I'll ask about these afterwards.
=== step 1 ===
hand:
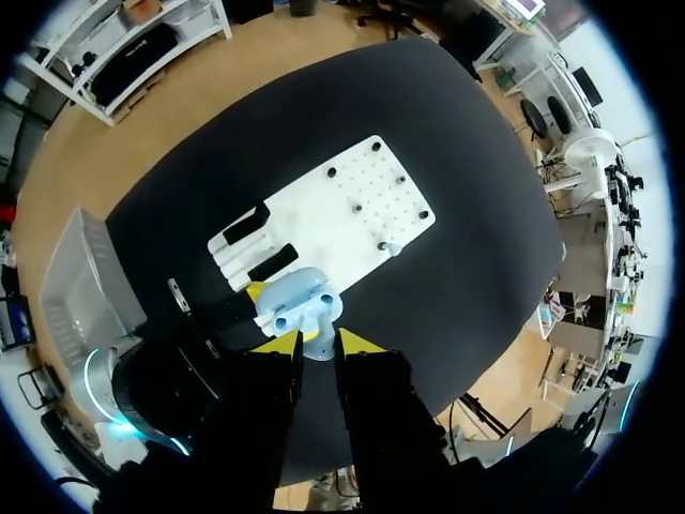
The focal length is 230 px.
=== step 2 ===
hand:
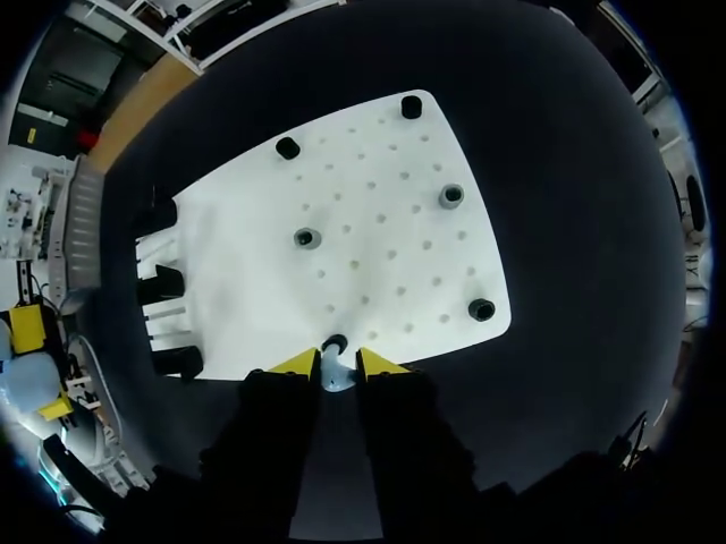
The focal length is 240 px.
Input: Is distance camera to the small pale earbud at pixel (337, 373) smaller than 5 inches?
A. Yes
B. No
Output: A
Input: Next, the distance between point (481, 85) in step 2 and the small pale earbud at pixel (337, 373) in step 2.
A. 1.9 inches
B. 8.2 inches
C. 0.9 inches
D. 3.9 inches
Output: B
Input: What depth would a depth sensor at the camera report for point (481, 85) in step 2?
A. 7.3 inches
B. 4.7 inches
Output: B
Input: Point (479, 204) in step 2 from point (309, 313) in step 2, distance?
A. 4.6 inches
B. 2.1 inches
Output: A
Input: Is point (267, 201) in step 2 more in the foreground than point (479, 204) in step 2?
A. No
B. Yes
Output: A
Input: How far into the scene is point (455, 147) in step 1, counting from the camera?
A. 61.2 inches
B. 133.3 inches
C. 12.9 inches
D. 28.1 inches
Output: C
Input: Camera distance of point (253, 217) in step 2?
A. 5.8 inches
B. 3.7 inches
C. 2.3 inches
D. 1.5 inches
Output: A
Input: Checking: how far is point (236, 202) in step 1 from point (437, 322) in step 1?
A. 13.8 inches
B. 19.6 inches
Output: A
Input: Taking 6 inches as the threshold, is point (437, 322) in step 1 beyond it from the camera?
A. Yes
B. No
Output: A
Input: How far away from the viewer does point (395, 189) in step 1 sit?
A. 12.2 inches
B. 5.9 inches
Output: A
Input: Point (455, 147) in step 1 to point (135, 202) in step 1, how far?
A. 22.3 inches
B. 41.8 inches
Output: A
